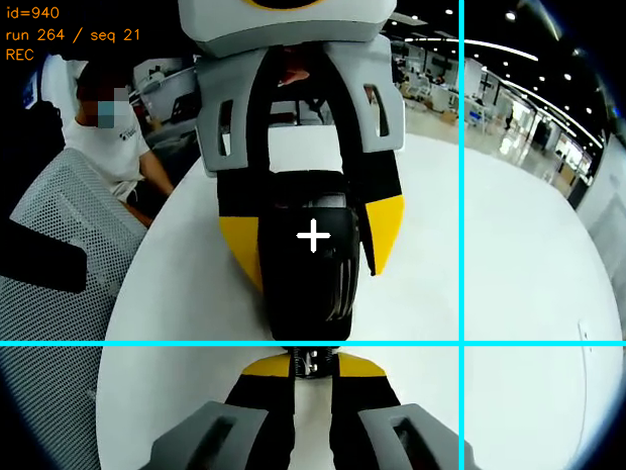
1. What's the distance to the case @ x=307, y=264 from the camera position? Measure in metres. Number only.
0.088
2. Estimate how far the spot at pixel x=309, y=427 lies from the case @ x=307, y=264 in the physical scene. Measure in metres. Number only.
0.102
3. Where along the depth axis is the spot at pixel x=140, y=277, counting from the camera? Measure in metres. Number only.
0.159
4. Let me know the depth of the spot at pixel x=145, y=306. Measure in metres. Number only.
0.139
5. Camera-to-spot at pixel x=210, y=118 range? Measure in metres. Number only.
0.084
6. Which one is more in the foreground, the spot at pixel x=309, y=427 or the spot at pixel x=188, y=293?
spot at pixel x=309, y=427
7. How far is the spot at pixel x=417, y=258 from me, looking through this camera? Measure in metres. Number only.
0.174
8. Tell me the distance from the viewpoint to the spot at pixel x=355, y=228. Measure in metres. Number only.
0.092
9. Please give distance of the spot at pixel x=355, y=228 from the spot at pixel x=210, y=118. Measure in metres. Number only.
0.087
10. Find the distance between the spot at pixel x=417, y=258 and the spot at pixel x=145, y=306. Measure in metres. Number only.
0.249
